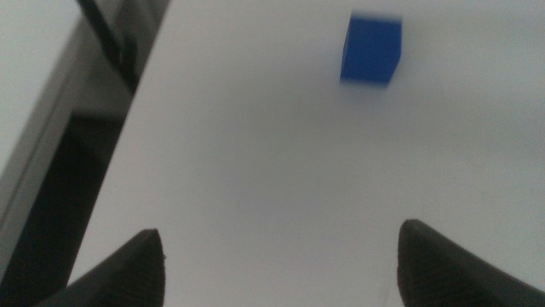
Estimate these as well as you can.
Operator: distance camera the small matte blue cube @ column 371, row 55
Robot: 344 mm
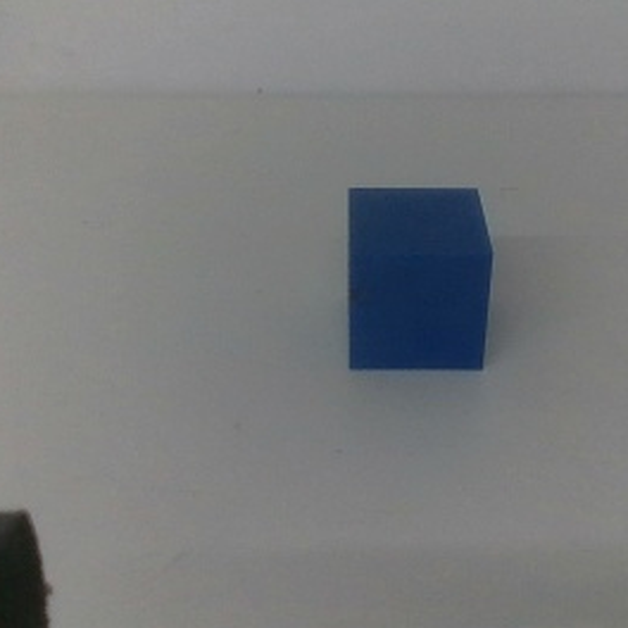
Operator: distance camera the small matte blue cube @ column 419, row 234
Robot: 378 mm
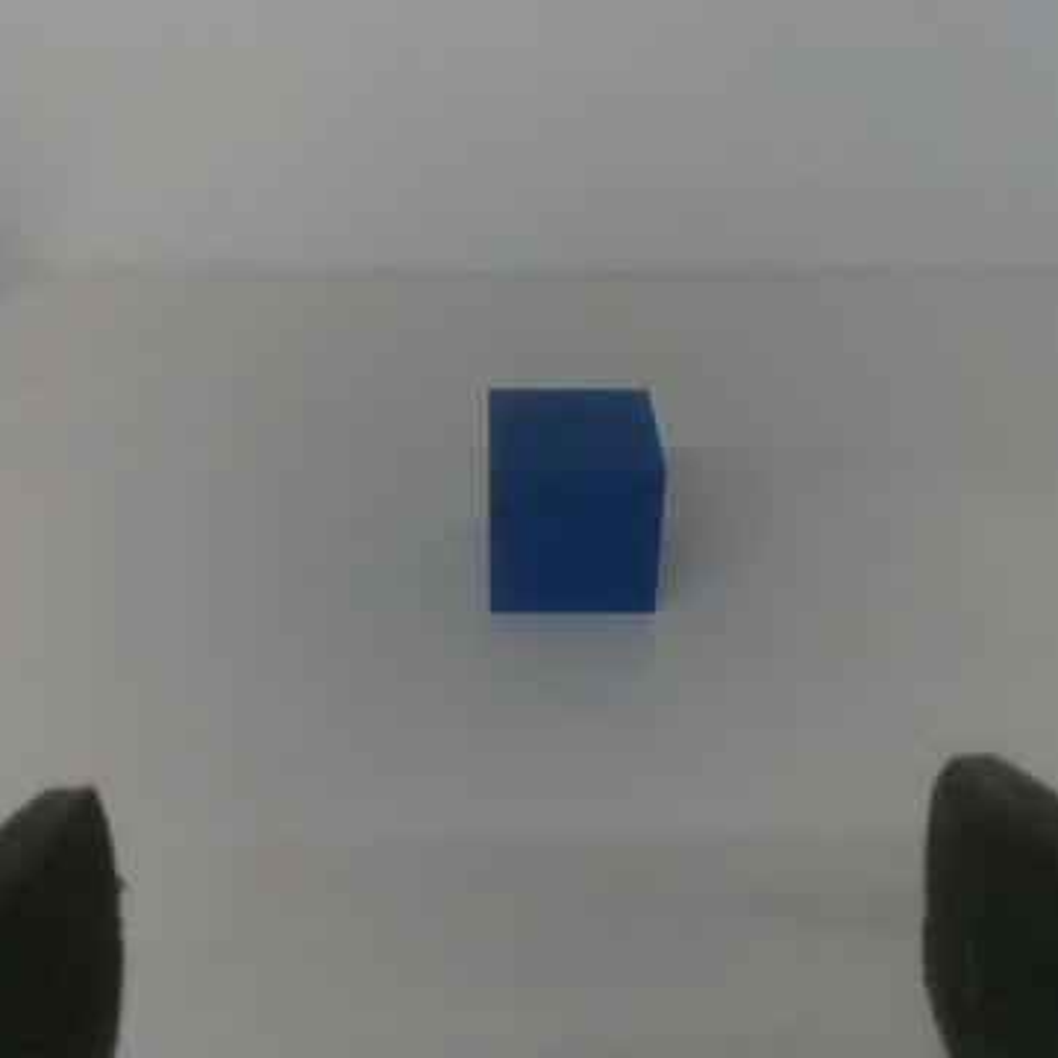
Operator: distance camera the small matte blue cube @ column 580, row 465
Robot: 370 mm
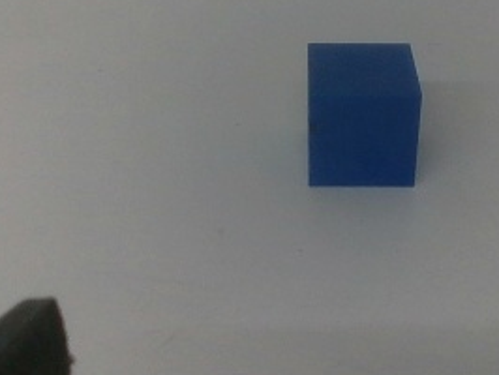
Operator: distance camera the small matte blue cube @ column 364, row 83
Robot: 375 mm
